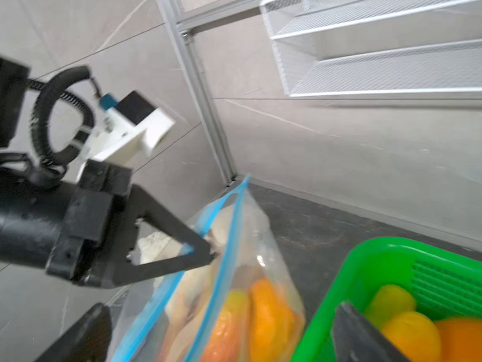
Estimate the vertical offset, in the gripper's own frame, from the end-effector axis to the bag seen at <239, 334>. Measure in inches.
For the arm to point straight at the bag seen at <239, 334>, its up/down shift in the gripper's own frame is 8.0 in down.
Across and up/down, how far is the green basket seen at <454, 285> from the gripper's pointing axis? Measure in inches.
Aligning the claw with the green basket seen at <454, 285> in the end effector's frame takes 11.0 in to the right and 7.1 in down.
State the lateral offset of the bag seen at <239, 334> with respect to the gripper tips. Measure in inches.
For the bag seen at <239, 334>: 0.5 in to the right.
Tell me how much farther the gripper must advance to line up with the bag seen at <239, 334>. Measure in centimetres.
Roughly 12.2 cm.
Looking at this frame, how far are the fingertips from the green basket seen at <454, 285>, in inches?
The gap is 14.7 in.
